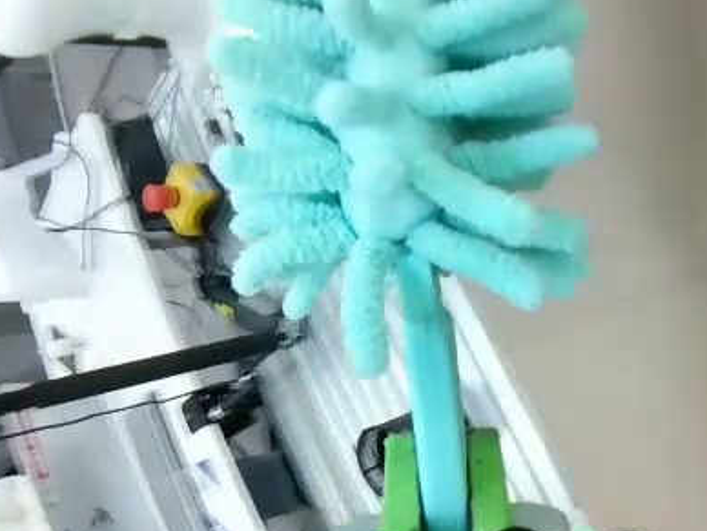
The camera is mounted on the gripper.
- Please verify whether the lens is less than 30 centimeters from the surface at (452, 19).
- Yep
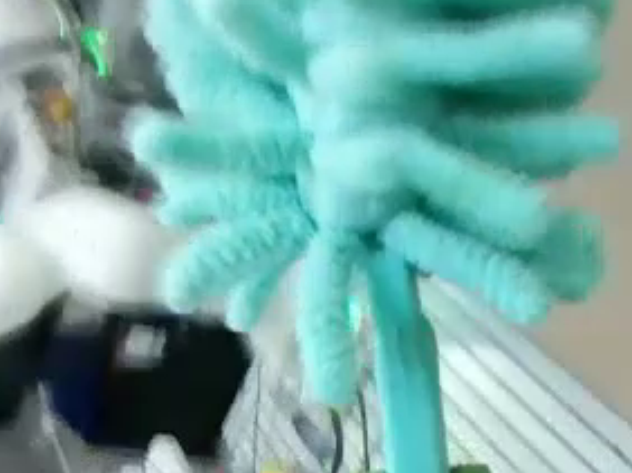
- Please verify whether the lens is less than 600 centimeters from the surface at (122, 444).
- Yep
